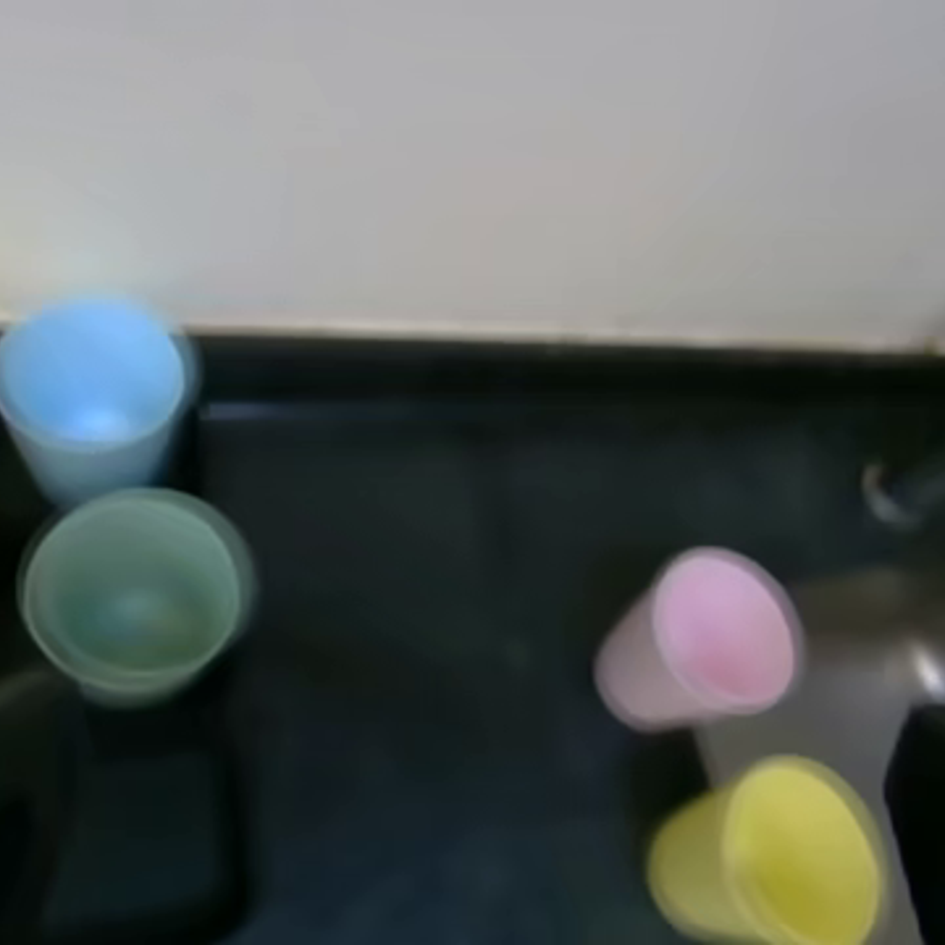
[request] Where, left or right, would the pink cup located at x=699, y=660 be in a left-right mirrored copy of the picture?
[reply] Left.
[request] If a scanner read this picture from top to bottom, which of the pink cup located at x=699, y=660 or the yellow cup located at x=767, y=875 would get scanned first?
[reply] The pink cup.
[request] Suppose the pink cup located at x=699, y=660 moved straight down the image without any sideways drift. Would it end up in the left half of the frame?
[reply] No.
